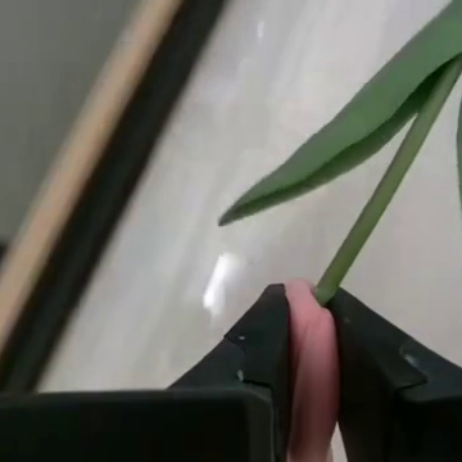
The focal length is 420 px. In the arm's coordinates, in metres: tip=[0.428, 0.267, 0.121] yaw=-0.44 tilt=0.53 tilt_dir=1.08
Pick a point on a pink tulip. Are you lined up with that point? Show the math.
Pink tulip: at (306, 372)
Where the gripper would land: (307, 307)
Offset right in the image ~ -0.003 m
Offset up in the image ~ -0.013 m
Image right, in the arm's axes = (cos(yaw), sin(yaw)) = (cos(-0.44), sin(-0.44)) = (0.905, -0.426)
Image up, in the arm's axes = (-sin(yaw), cos(yaw)) = (0.426, 0.905)
Move = offset right * image right + offset up * image up = -0.003 * (0.905, -0.426) + (-0.013) * (0.426, 0.905) = (-0.008, -0.010) m
Goal = tip + move = (0.428, 0.267) + (-0.008, -0.010) = (0.420, 0.257) m
Length of the move = sqrt((-0.008)**2 + (-0.010)**2) = 0.013 m
Lined up (within 0.02 m)? 0.013 < 0.02, so yes
